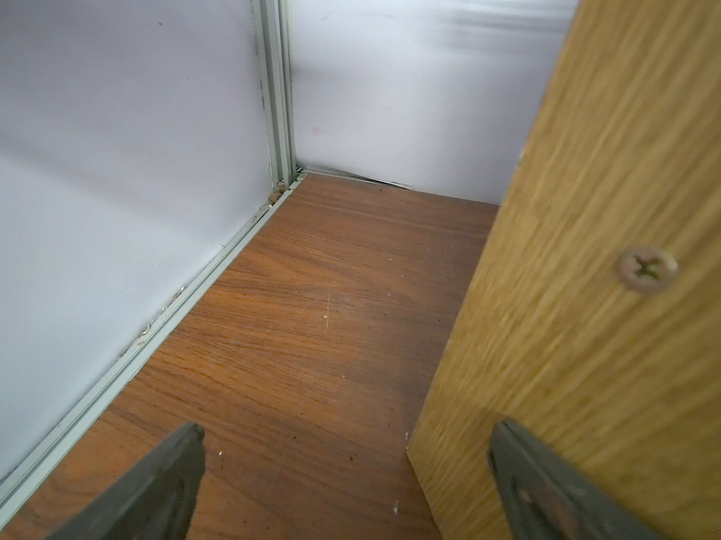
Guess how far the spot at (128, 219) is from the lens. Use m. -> Roughly 0.246 metres.
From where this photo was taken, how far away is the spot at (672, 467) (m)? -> That's 0.060 metres.
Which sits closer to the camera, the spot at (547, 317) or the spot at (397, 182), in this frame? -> The nearer one is the spot at (547, 317).
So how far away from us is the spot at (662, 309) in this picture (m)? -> That's 0.058 metres.
